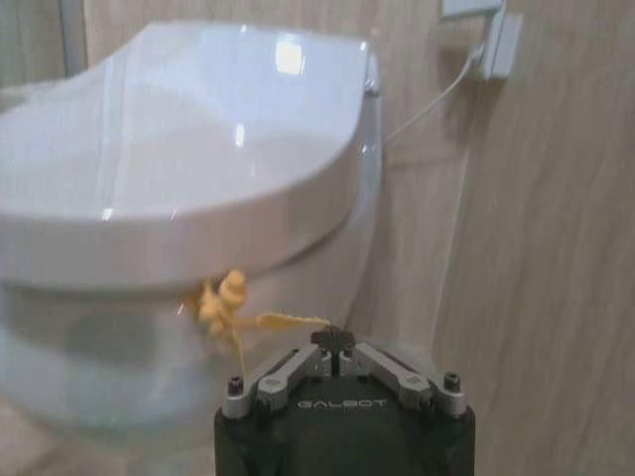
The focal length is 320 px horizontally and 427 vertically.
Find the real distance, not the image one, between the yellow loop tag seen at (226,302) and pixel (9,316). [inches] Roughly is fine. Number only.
5
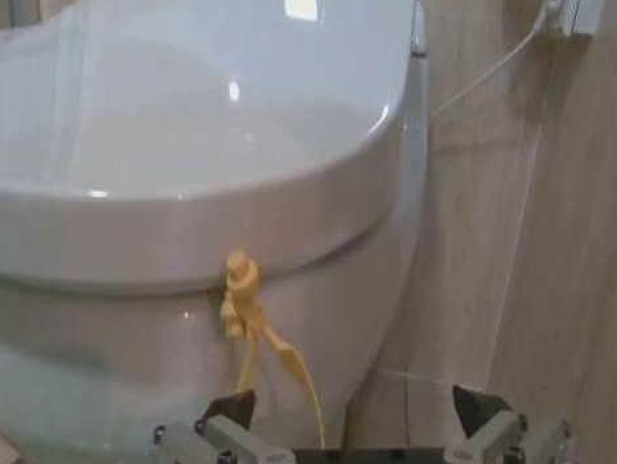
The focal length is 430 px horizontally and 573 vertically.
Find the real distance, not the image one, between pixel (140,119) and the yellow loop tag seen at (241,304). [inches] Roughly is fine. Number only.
5
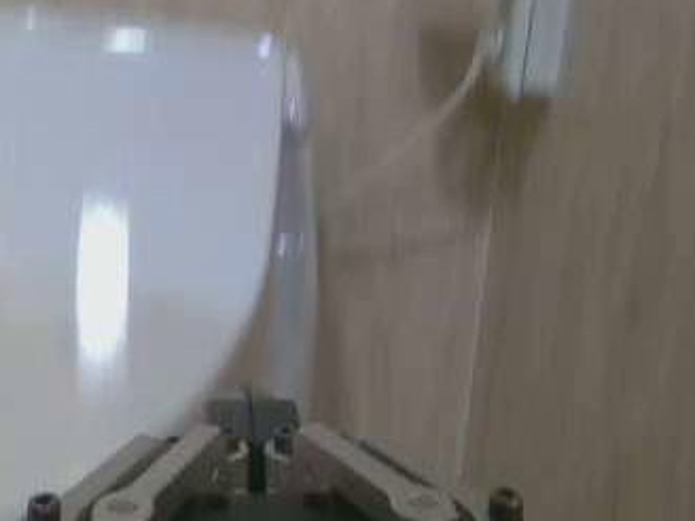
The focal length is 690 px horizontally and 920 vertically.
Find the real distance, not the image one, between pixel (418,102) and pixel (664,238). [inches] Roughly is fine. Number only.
16
